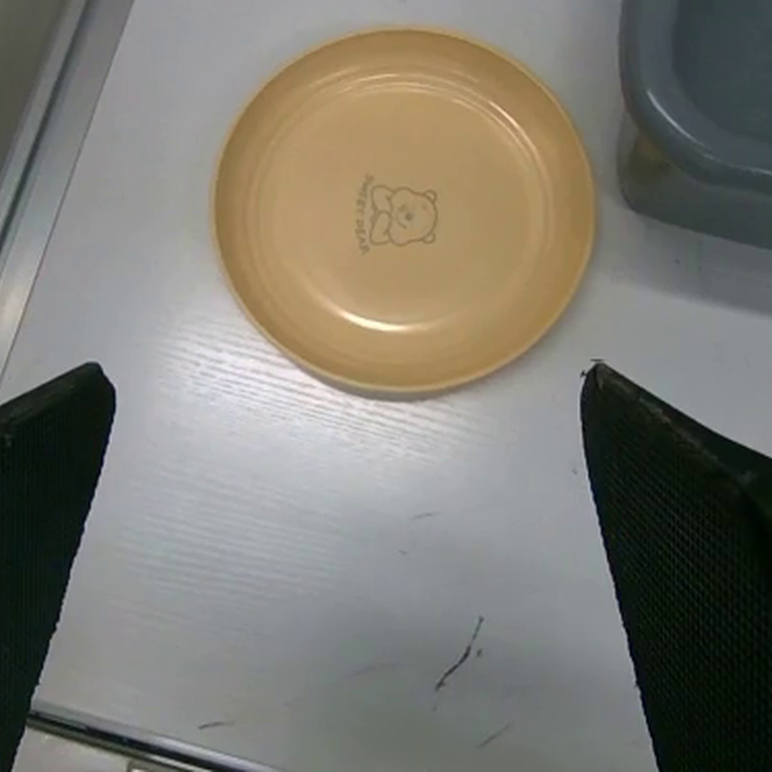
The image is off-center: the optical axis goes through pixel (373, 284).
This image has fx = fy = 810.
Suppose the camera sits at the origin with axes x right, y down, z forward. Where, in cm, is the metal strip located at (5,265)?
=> (-20.1, -1.0, 44.1)
